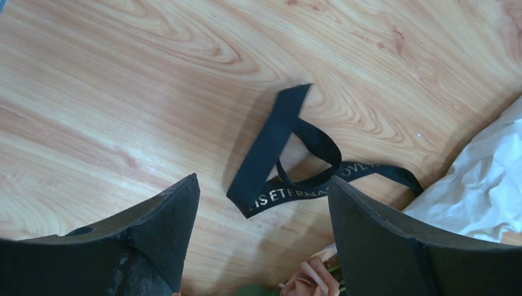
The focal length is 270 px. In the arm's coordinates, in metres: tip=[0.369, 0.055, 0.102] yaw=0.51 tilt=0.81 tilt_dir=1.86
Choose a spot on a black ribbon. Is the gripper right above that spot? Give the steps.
Black ribbon: pixel (256, 194)
Going straight down, the gripper lands at: (239, 159)
Gap right in the picture ≈ 0.013 m
Gap up in the picture ≈ -0.029 m
Picture right, in the arm's axes = (cos(yaw), sin(yaw)) = (cos(0.51), sin(0.51)) = (0.873, 0.488)
Picture up, in the arm's axes = (-sin(yaw), cos(yaw)) = (-0.488, 0.873)
Move = gap right * picture right + gap up * picture up = 0.013 * (0.873, 0.488) + (-0.029) * (-0.488, 0.873) = (0.026, -0.019) m
New position = tip + move = (0.369, 0.055) + (0.026, -0.019) = (0.395, 0.036) m
Distance to move = sqrt(0.026^2 + (-0.019)^2) = 0.032 m
Lined up (within 0.02 m)? 0.032 >= 0.02, so no
